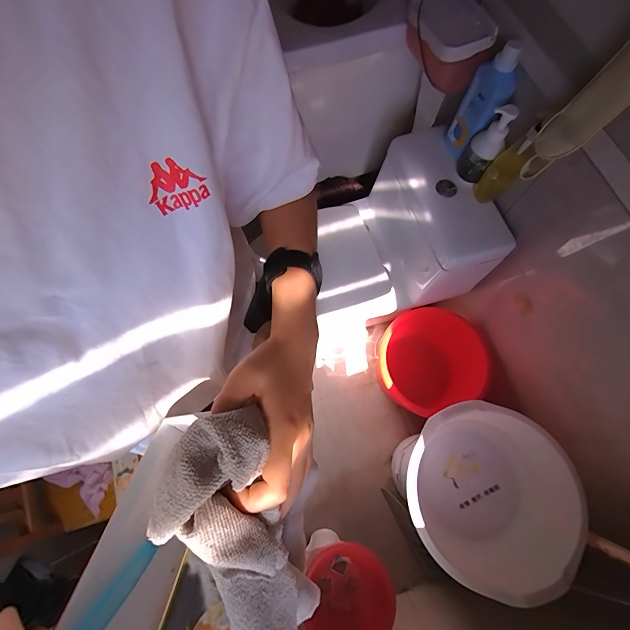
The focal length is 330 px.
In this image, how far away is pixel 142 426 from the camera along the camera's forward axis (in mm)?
298

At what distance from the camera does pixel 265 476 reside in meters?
0.21

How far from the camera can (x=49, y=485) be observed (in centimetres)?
93.7

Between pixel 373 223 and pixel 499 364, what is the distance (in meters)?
0.62

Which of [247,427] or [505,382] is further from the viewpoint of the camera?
[505,382]

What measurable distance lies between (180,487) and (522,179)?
0.89m

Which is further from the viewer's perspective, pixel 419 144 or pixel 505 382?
pixel 505 382

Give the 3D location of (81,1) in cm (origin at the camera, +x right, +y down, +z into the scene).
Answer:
(-10.2, -13.7, 14.6)

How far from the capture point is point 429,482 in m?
0.92

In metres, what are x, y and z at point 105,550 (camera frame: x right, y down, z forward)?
(-0.158, 0.177, 0.252)

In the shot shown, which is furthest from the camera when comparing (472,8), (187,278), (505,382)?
(505,382)

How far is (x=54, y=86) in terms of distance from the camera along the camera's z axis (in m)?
0.15

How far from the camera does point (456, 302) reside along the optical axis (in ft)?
3.88

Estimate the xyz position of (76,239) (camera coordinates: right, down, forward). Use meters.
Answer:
(-0.138, -0.044, 0.193)

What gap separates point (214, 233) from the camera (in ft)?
0.80

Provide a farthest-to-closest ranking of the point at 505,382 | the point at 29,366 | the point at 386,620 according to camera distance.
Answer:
the point at 505,382 > the point at 386,620 > the point at 29,366

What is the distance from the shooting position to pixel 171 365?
1.014ft

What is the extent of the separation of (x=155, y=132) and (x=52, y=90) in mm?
50

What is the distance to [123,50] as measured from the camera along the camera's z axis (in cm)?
16.5

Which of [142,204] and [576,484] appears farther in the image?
[576,484]

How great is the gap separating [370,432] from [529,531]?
591mm

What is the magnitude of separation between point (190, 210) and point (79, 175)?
64mm

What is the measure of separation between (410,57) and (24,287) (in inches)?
41.19
